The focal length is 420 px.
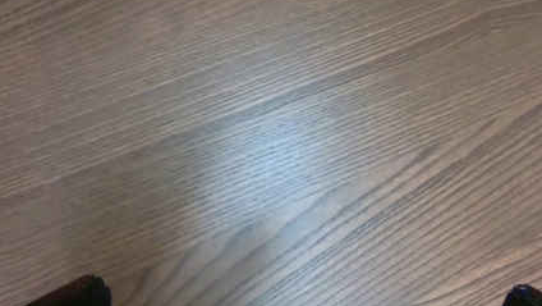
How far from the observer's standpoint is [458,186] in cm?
37.4

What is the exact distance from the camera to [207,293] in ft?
1.11

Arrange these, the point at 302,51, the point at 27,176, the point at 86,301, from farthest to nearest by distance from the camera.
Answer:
the point at 302,51
the point at 27,176
the point at 86,301

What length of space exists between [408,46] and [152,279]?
305mm

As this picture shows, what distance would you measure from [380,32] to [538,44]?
0.17 m

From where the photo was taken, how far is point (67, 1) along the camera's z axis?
1.167 feet

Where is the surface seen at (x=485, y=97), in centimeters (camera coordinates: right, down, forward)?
(21.0, -5.4, 38.9)

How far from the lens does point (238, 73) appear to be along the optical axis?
14.35 inches

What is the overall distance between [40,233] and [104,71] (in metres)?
0.14

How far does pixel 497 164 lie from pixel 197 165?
281 mm

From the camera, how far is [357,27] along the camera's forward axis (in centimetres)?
38.3

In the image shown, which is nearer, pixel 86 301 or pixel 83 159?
pixel 86 301

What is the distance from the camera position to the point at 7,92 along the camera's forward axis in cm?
34.2

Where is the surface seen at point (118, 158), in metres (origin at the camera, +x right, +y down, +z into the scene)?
(-0.121, 0.004, 0.344)

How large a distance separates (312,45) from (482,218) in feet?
0.74

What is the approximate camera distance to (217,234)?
13.59 inches

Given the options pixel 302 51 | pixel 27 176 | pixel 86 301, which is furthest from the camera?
pixel 302 51

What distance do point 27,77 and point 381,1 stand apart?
313mm

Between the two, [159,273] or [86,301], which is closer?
[86,301]

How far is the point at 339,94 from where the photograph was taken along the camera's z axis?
0.37 metres

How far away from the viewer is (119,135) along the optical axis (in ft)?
1.14

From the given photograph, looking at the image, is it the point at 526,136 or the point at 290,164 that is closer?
the point at 290,164

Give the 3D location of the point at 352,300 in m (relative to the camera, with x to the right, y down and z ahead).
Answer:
(0.070, 0.126, 0.350)
